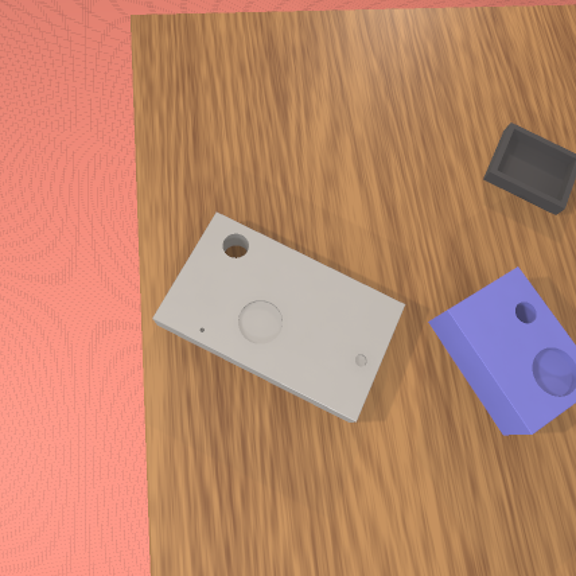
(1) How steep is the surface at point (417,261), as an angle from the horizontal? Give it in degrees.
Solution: 0
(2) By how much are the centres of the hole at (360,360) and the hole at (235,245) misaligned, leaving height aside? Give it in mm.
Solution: 160
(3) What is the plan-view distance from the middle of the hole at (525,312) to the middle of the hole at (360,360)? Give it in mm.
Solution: 161
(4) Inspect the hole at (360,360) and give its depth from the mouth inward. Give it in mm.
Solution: 4
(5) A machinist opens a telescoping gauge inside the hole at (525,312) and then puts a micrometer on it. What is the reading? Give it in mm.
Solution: 21
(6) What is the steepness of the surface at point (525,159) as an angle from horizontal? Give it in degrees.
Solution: 0
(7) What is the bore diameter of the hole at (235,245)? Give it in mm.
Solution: 25
